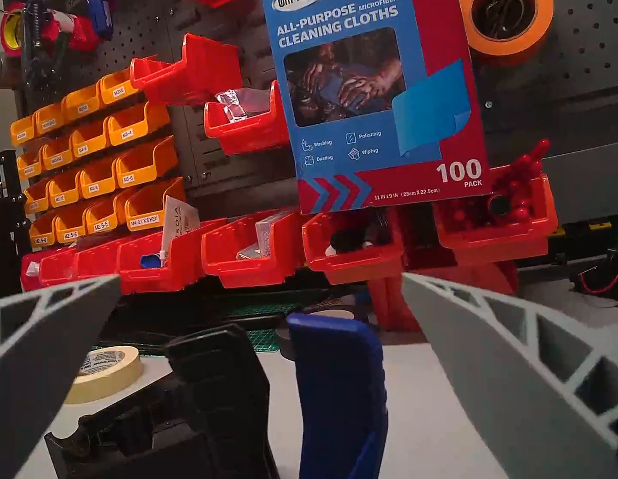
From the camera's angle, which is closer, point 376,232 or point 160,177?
point 376,232

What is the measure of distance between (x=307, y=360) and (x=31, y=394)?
86mm

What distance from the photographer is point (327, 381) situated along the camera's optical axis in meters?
0.14

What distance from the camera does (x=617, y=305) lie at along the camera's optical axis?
1.388 feet

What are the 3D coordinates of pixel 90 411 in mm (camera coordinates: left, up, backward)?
(231, -190, -431)

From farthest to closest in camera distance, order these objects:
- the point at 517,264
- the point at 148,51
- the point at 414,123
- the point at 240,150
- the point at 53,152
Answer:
the point at 53,152
the point at 148,51
the point at 517,264
the point at 240,150
the point at 414,123

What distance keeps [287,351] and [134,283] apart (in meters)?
0.25

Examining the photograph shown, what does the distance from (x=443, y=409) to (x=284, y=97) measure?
30.8cm

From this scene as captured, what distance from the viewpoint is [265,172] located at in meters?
0.66

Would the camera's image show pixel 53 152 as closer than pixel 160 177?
No

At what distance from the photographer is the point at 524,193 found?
0.39m

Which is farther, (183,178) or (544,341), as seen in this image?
(183,178)

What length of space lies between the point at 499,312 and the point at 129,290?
58.7 cm

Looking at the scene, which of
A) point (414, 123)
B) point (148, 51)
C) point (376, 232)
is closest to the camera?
point (414, 123)

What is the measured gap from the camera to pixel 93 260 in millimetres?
617

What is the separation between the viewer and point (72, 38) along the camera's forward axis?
0.67 metres

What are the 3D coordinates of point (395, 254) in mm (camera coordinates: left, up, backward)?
(-86, -16, -423)

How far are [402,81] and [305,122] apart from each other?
9.9cm

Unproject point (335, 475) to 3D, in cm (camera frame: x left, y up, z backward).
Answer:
(-0.9, -7.7, -13.9)

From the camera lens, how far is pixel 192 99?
1.888ft

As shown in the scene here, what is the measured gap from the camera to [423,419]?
13.00 inches

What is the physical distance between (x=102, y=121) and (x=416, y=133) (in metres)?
0.63

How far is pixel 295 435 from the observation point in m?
0.34
